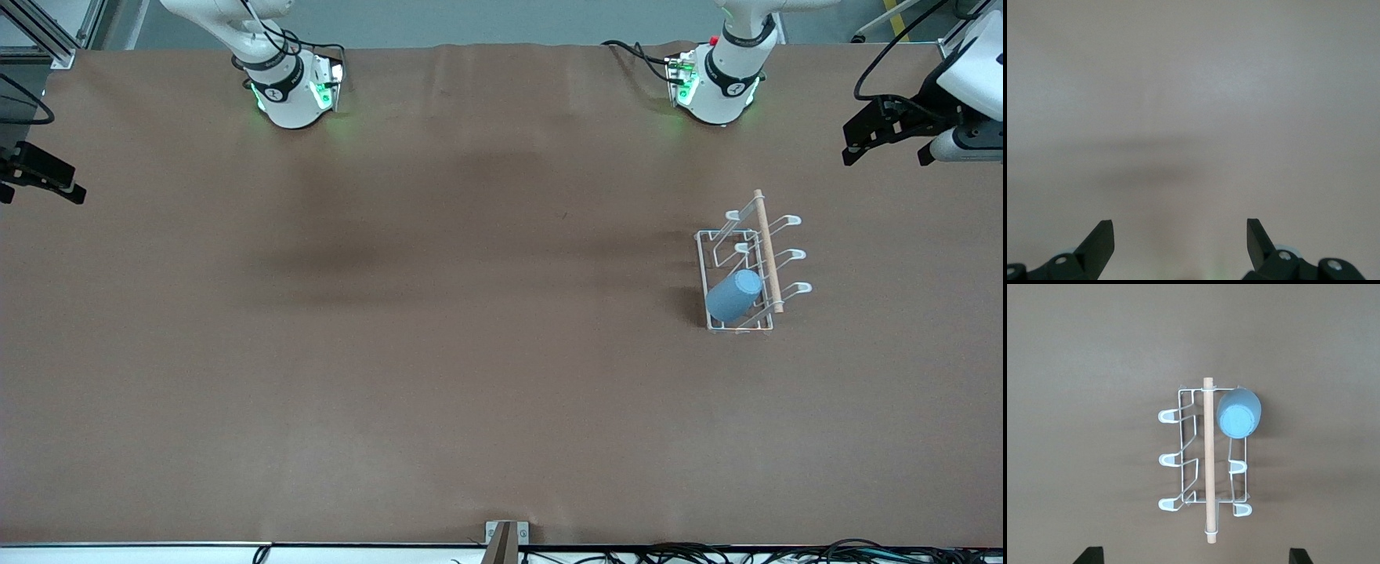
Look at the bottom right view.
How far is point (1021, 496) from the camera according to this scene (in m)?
0.69

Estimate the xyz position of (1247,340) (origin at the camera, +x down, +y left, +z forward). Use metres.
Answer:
(-0.159, -0.104, 0.607)

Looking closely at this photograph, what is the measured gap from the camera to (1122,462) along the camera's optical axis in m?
0.66

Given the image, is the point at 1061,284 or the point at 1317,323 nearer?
the point at 1317,323

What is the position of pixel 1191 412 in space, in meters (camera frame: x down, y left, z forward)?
(-0.023, 0.004, 0.630)

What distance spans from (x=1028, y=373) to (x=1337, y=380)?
0.61 metres

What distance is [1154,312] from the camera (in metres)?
0.62

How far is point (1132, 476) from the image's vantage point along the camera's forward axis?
65.7 centimetres

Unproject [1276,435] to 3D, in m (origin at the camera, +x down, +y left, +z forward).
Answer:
(0.024, -0.167, 0.618)

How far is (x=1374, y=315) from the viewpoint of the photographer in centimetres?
57.8

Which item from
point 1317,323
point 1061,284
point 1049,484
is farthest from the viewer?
point 1049,484

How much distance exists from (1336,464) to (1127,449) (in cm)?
42.6

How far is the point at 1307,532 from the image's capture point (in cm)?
62.9

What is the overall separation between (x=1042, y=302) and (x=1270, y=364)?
1.492 feet

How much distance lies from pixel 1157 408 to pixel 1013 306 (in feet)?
1.11

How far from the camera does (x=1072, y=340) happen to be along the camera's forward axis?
643mm

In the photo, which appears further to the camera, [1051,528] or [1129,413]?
[1051,528]

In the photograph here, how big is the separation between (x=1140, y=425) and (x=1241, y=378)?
0.22 m

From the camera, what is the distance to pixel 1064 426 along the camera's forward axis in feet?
2.17

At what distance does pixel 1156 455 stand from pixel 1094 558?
50.8cm

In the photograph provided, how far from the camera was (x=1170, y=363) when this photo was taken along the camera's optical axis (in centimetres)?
62.8

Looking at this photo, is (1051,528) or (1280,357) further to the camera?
(1051,528)

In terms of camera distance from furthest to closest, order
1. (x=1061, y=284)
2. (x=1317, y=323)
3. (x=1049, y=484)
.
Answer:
(x=1049, y=484)
(x=1061, y=284)
(x=1317, y=323)
